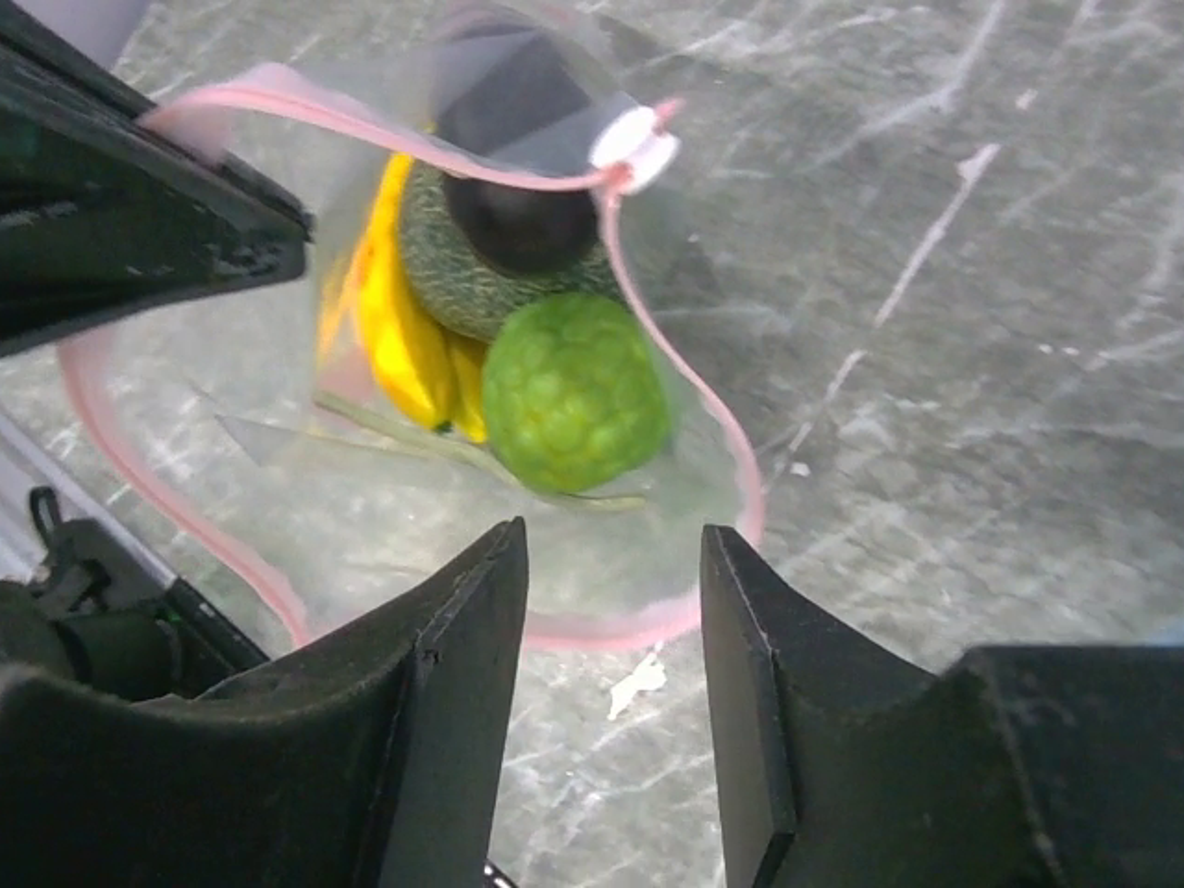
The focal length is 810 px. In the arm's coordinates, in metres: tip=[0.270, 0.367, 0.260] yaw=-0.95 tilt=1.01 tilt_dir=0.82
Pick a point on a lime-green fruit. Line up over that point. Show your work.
Lime-green fruit: at (579, 420)
Where the gripper would land: (787, 536)
Error right in the image ≈ -0.051 m
Error up in the image ≈ 0.039 m
Image right, in the arm's axes = (cos(yaw), sin(yaw)) = (cos(-0.95), sin(-0.95)) = (0.582, -0.813)
Image up, in the arm's axes = (-sin(yaw), cos(yaw)) = (0.813, 0.582)
Move = error right × image right + error up × image up = -0.051 × (0.582, -0.813) + 0.039 × (0.813, 0.582) = (0.002, 0.064) m
Target = tip + move = (0.270, 0.367) + (0.002, 0.064) = (0.272, 0.431) m
Distance to move = √(0.002² + 0.064²) = 0.064 m
Lined up before the move (within 0.02 m)? 0.064 ≥ 0.02, so no
